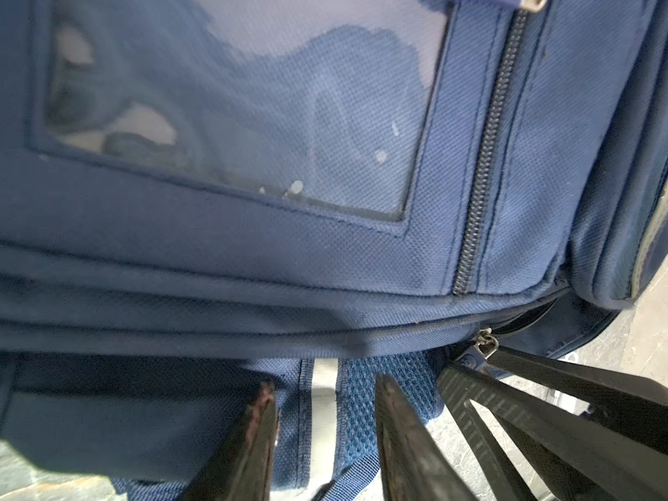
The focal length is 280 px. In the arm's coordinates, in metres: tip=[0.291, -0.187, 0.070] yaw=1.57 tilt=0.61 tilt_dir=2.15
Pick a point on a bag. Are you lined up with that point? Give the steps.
Bag: at (232, 197)
Going straight down, the gripper lands at: (314, 389)
Offset right in the image ≈ -0.027 m
Offset up in the image ≈ 0.063 m
Image right, in the arm's axes = (cos(yaw), sin(yaw)) = (cos(1.57), sin(1.57)) = (0.001, 1.000)
Image up, in the arm's axes = (-sin(yaw), cos(yaw)) = (-1.000, 0.001)
Move = offset right · image right + offset up · image up = -0.027 · (0.001, 1.000) + 0.063 · (-1.000, 0.001) = (-0.063, -0.027) m
Goal = tip + move = (0.291, -0.187) + (-0.063, -0.027) = (0.228, -0.214) m
Distance to move = √((-0.063)² + (-0.027)²) = 0.069 m
Lined up (within 0.02 m)? 0.069 ≥ 0.02, so no
